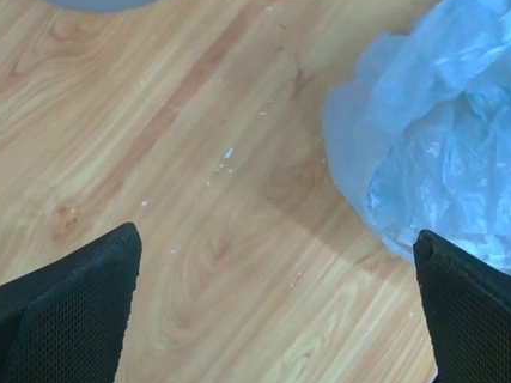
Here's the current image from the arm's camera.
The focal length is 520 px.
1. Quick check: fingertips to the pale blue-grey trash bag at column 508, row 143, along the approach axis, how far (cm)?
Roughly 10.3 centimeters.
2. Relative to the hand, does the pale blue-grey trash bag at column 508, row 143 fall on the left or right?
Right.
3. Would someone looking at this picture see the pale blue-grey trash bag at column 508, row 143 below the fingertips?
No.
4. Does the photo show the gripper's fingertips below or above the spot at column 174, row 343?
Above.
